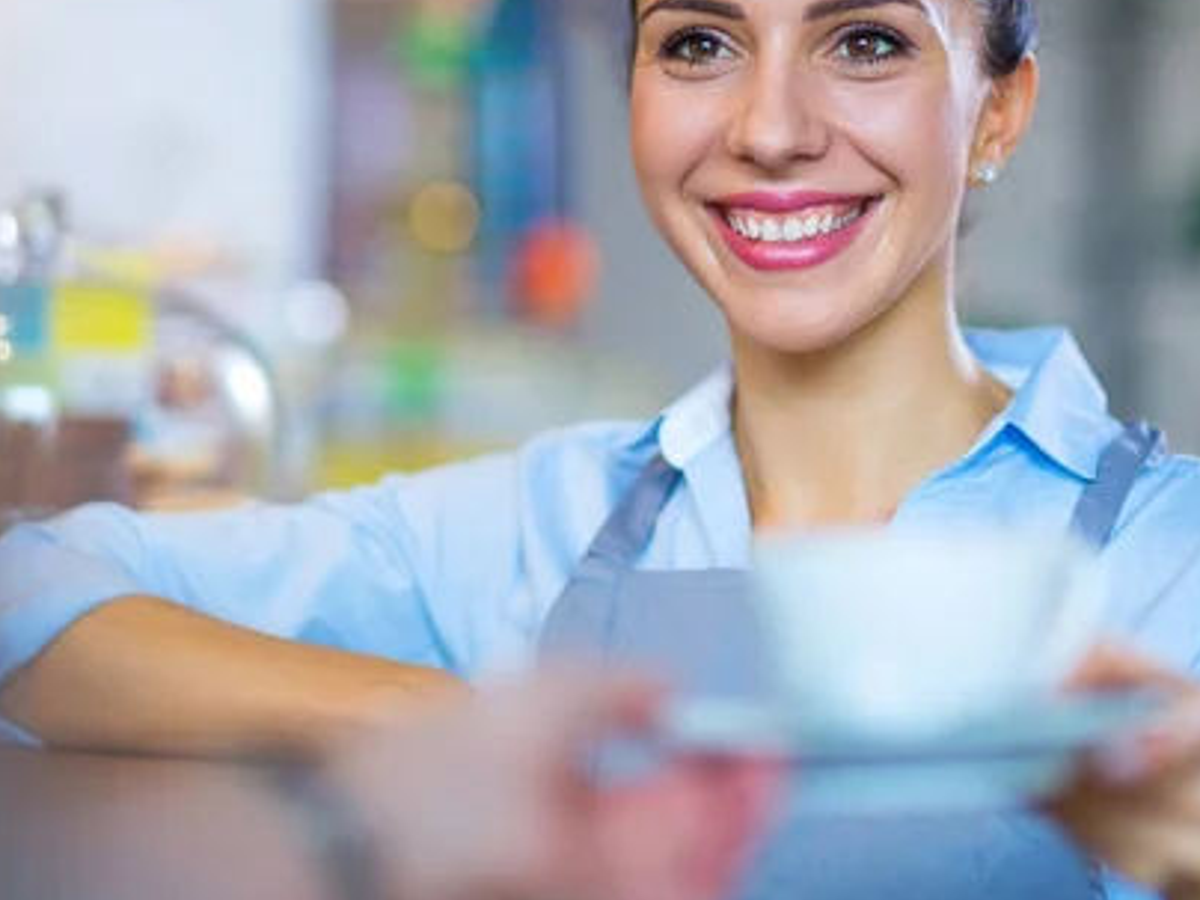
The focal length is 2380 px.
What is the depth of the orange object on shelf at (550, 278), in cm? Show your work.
Opposite edges: (553, 218), (553, 325)
Physical span ≈ 14.1 cm
Span in pixels = 325 - 218 = 107 px
Depth = focal length · physical span / span in pixels = 2380 · 14.1 / 107 = 313.6 cm
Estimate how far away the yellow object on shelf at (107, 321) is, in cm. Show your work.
Opposite edges: (51, 317), (151, 317)
Physical span ≈ 6.0 cm
Span in pixels = 151 - 51 = 100 px
Depth = focal length · physical span / span in pixels = 2380 · 6.0 / 100 = 142.8 cm
